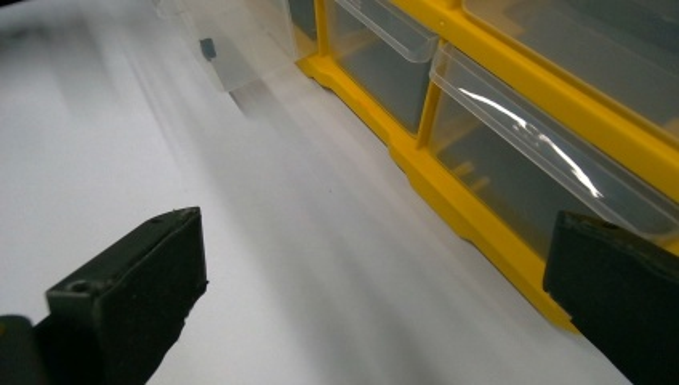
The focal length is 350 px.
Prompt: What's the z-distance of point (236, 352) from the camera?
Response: 19.3 cm.

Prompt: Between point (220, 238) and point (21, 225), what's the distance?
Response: 14.5 cm.

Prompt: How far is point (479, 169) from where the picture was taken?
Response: 19.8 cm.

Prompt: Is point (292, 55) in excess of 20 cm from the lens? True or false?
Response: True.

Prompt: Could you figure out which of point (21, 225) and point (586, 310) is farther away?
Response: Point (21, 225).

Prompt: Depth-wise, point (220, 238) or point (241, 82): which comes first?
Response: Point (220, 238).

